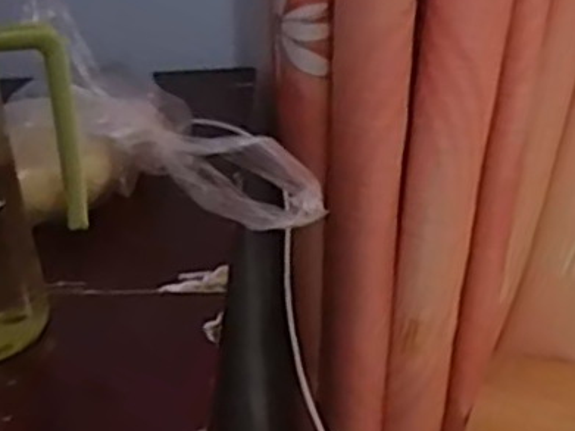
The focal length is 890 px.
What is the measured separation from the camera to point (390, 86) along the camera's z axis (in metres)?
0.655

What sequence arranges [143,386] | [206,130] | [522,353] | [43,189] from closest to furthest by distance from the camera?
[143,386] < [43,189] < [206,130] < [522,353]

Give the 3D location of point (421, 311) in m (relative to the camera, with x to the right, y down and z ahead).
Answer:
(0.110, 0.079, 0.740)

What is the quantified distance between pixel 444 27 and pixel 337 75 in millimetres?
88

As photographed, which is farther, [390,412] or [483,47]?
[390,412]

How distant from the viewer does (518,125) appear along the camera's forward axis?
28.91 inches

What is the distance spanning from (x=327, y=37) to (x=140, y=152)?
20.7cm

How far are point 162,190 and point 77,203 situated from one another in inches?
7.36

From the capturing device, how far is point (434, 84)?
2.199 ft

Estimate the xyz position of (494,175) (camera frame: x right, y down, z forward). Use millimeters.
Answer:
(168, -32, 743)

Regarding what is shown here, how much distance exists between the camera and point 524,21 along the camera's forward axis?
2.276 feet

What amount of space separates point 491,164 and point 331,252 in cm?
14.7

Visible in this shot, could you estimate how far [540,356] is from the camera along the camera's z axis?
0.912 m

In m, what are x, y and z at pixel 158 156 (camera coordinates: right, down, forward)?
(-0.079, -0.036, 0.542)

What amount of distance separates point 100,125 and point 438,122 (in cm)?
27.4

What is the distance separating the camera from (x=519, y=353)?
35.71 inches

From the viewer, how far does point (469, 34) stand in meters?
0.658

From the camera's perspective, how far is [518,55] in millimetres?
703

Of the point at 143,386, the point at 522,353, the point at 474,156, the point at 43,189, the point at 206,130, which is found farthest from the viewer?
the point at 522,353

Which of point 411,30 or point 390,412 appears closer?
point 411,30

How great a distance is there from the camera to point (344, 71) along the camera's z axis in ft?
2.252

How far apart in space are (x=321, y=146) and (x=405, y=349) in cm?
18.4

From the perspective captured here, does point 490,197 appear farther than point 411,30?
Yes
